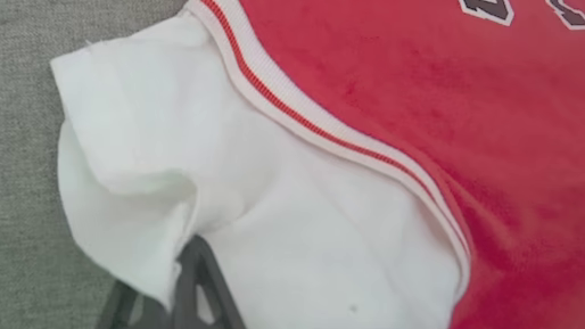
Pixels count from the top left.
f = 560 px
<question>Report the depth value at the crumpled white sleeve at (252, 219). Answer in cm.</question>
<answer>13.2</answer>
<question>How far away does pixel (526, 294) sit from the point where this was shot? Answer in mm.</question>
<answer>183</answer>
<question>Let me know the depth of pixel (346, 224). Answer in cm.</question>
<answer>14.9</answer>
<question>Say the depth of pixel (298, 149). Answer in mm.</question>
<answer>160</answer>
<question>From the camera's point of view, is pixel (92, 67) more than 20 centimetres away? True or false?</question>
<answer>False</answer>
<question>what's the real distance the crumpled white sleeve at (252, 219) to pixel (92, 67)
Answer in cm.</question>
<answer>6.0</answer>
